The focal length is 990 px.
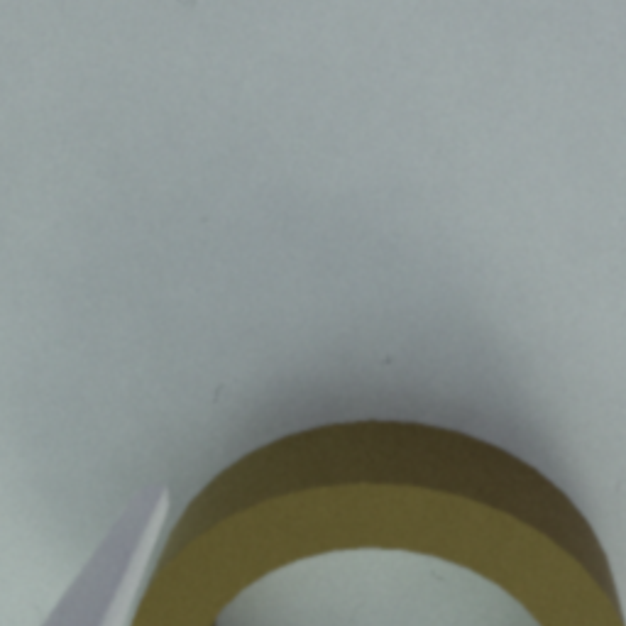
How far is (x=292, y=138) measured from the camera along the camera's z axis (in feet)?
0.603

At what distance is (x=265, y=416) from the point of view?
0.207m

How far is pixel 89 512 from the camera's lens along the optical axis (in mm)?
221

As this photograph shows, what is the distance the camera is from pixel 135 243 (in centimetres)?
19.6

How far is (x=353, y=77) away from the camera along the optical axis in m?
0.178

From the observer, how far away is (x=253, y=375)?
20.4 cm

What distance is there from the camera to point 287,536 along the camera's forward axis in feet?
0.620
